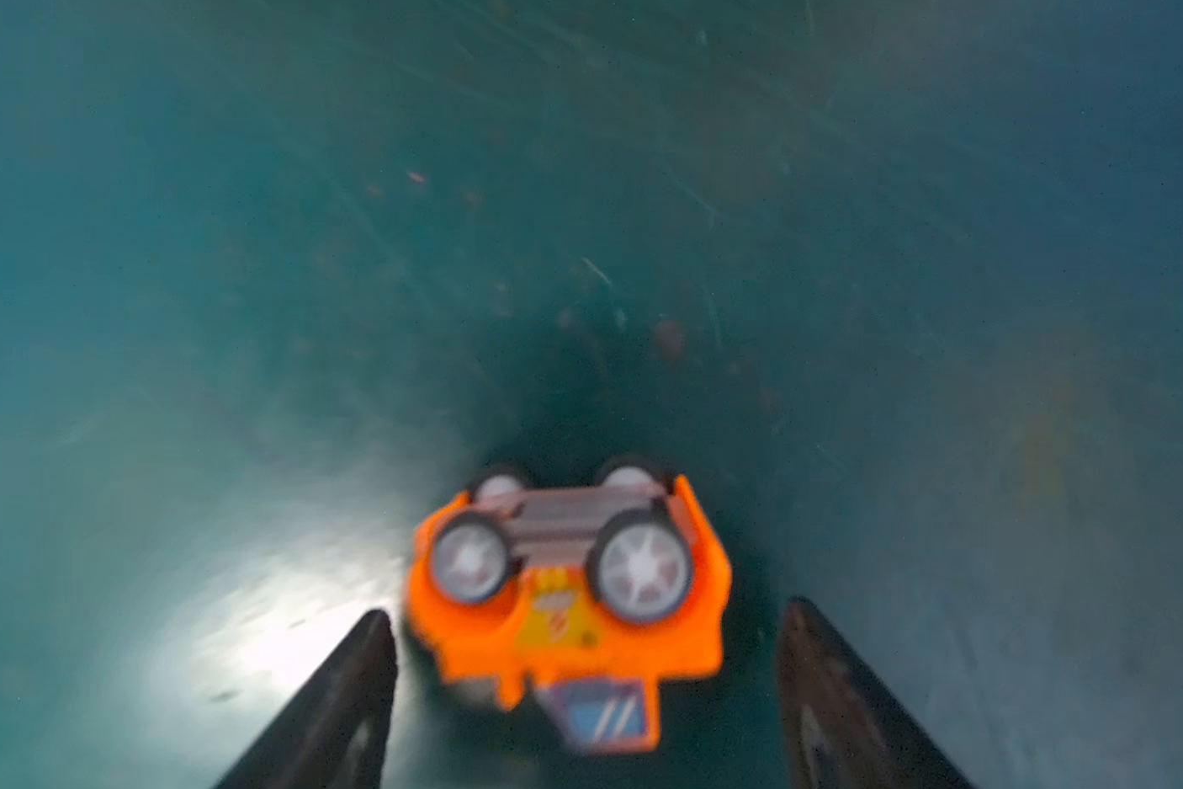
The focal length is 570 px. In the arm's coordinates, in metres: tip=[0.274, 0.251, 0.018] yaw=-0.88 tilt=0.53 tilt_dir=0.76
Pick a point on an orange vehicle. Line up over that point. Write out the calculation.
Orange vehicle: at (569, 592)
Spot straight below the gripper: (566, 635)
Offset right in the picture: about 0.001 m
Offset up in the picture: about 0.014 m
Picture right, in the arm's axes = (cos(yaw), sin(yaw)) = (cos(-0.88), sin(-0.88)) = (0.637, -0.771)
Picture up, in the arm's axes = (-sin(yaw), cos(yaw)) = (0.771, 0.637)
Move = offset right * picture right + offset up * picture up = 0.001 * (0.637, -0.771) + 0.014 * (0.771, 0.637) = (0.011, 0.008) m
Target = tip + move = (0.274, 0.251) + (0.011, 0.008) = (0.285, 0.259) m
Length of the move = sqrt(0.011^2 + 0.008^2) = 0.014 m
Lined up to begin with (within 0.02 m)? 0.014 < 0.02, so yes
